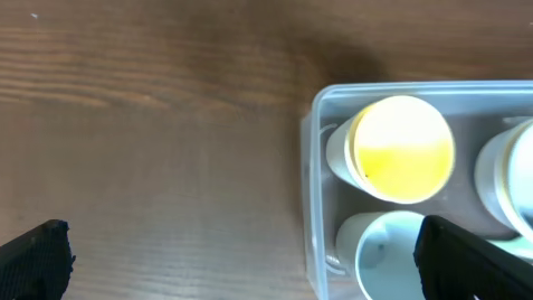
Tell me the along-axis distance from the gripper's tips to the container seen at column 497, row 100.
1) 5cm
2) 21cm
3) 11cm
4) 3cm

2

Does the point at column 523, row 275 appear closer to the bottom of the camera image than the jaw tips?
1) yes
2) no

1

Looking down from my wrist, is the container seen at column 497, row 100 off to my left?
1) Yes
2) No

2

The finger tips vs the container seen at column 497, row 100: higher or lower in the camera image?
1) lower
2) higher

1

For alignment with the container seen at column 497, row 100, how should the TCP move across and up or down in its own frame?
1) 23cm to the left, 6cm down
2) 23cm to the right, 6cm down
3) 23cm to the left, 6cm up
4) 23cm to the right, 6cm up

2

